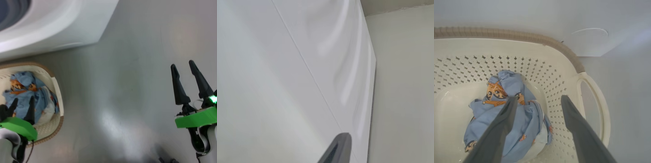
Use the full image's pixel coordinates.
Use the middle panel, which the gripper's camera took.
Query: Any idea how far the point at <238, 111> is from the point at <398, 128> (mm)? No need to be exact. Number only.
Result: 325
Query: The point at <276, 55> closer than 180 mm to the lens? Write 1 for yes and 0 for no.
Result: 0
Query: Any idea how far the point at <227, 36> is from the point at <276, 55> (mm)? No need to be exact. Number only.
Result: 41
Query: Which is the far one, the point at <227, 36> or the point at <238, 111>?
Result: point at <238, 111>
Query: distance the point at <348, 77> and the point at <280, 14>
[mm] No need to be exact. Number only.
Result: 197
